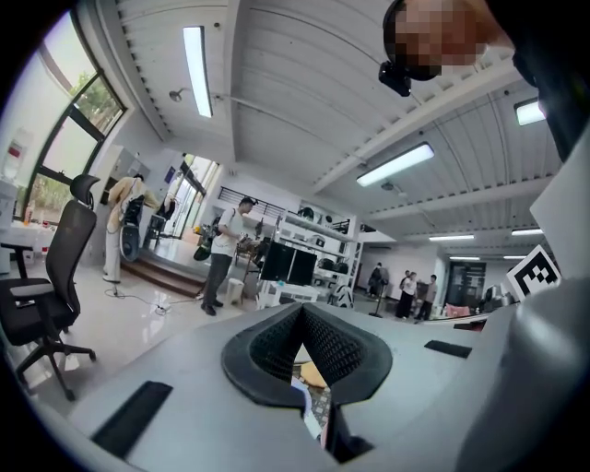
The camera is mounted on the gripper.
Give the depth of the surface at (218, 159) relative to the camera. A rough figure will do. About 253 centimetres.
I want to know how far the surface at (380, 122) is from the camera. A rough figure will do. It's about 125 centimetres away.
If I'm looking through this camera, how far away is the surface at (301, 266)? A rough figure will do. 187 centimetres or so.
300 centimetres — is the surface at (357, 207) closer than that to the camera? No.
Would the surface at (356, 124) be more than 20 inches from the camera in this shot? Yes.
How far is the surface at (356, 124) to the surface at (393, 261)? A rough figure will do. About 582 centimetres, straight-line.
